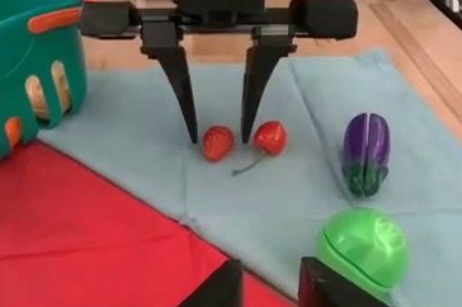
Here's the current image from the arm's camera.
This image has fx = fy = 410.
Confirm or deny: the purple eggplant is wider than 0.05 m.
A: Yes
B: No
B: No
Depth of the red cloth from the viewer?
A: 0.242 m
B: 0.036 m
C: 0.068 m
D: 0.128 m
A: 0.242 m
